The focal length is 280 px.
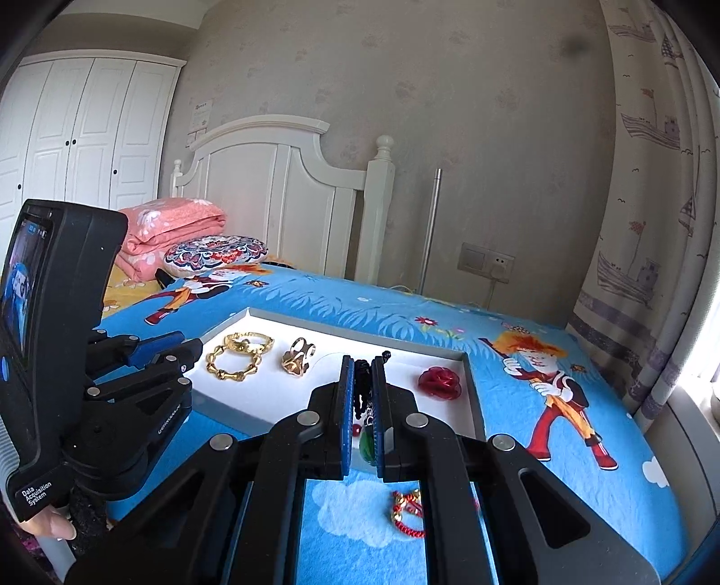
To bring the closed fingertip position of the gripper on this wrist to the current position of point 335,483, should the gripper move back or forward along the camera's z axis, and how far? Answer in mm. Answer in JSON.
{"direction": "forward", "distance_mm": 43}

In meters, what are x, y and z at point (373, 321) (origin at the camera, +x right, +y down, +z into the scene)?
(0.018, 0.038, 0.445)

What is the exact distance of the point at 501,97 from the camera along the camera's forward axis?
642 mm

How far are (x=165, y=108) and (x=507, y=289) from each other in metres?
2.583

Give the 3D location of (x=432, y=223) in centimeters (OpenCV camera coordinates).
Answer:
(20.7, -21.7, 78.1)

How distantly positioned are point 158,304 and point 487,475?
50.1 cm

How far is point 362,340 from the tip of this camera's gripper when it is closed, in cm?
21.0

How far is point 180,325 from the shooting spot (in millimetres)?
340

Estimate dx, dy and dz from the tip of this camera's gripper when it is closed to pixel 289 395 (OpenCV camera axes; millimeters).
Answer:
(-73, 60, 126)

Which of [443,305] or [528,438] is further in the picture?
[443,305]

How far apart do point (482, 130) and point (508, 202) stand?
248 mm

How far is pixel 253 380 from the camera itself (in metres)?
0.265

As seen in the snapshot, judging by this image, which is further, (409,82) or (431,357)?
(409,82)

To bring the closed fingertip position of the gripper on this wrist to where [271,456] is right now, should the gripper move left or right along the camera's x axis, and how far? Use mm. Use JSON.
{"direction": "left", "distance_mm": 24}

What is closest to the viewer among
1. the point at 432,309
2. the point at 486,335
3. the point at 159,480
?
the point at 159,480

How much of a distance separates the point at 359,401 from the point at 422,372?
0.220 meters

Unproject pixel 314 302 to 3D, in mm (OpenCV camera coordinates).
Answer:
(-85, 8, 490)

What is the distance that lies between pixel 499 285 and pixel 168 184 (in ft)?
7.212

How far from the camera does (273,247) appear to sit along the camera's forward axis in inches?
44.58

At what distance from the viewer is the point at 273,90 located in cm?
101.1

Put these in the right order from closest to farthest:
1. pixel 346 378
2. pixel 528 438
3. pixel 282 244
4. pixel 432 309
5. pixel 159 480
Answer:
1. pixel 346 378
2. pixel 159 480
3. pixel 528 438
4. pixel 432 309
5. pixel 282 244

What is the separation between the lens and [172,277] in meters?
0.740

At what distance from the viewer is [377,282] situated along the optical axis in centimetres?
99.8

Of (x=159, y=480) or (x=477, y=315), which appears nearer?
(x=159, y=480)

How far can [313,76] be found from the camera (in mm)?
907

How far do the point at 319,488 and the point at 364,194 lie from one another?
853mm

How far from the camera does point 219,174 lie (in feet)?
3.973
